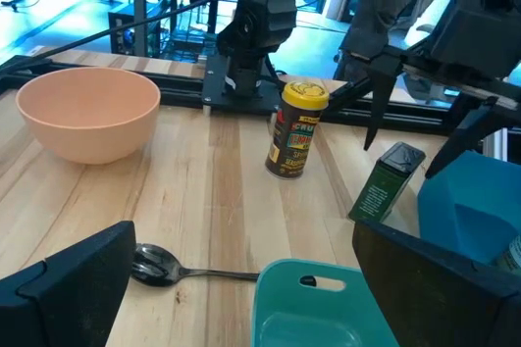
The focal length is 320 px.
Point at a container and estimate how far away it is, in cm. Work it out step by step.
Pixel: (387, 181)
Endpoints: (370, 174), (400, 194)
Apparent span = sqrt((400 - 370)**2 + (194 - 174)**2) = 36 px
Physical span ~ 3.3 cm
Depth = focal length * physical span / apparent span = 320 * 3.3 / 36 = 29.3 cm
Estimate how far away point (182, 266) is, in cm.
28.0
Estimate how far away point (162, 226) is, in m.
0.314
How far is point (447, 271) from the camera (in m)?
0.069
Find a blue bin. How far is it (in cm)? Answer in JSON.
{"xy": [473, 196], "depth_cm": 38.4}
